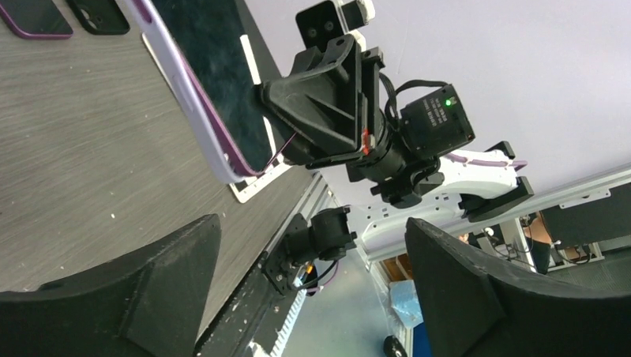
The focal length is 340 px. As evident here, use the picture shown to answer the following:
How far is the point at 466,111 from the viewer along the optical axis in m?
0.784

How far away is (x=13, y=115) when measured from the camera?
363 millimetres

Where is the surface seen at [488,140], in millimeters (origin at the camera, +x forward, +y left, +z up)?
(797, -408, 90)

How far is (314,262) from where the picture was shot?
748mm

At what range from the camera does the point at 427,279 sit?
10.9cm

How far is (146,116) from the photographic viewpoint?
51.5cm

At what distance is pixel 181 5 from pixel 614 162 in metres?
0.936

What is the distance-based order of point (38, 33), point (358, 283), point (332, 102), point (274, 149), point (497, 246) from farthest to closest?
point (497, 246) → point (358, 283) → point (38, 33) → point (332, 102) → point (274, 149)

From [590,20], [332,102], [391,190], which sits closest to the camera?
[332,102]

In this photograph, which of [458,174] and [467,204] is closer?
[458,174]

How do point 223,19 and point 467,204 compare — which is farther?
point 467,204

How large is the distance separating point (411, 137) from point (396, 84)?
0.531 meters

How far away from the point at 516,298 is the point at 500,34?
802 mm

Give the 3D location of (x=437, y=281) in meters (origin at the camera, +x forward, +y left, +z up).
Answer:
(0.099, -0.036, -0.030)

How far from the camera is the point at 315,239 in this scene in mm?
629

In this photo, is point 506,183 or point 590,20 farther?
point 590,20

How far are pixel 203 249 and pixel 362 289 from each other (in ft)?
2.755

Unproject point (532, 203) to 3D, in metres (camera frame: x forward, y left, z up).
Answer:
(0.813, -0.524, -0.060)

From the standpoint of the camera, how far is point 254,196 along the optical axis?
2.172 ft

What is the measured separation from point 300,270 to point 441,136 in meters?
0.467

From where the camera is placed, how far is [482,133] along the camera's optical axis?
0.795 meters

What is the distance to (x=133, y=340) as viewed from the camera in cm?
7.3

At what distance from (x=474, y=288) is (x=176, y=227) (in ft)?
1.541
